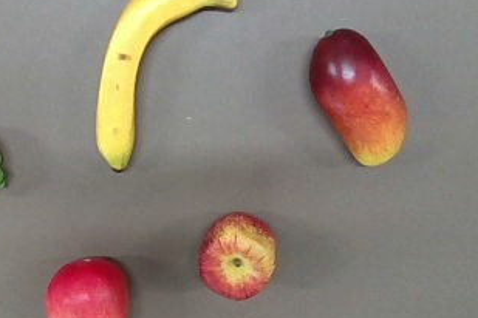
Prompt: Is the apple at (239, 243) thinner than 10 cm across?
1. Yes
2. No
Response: 1. Yes

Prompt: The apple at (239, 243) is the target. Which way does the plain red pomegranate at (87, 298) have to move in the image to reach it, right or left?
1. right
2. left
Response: 1. right

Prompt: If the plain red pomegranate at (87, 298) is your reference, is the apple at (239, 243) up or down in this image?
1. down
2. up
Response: 2. up

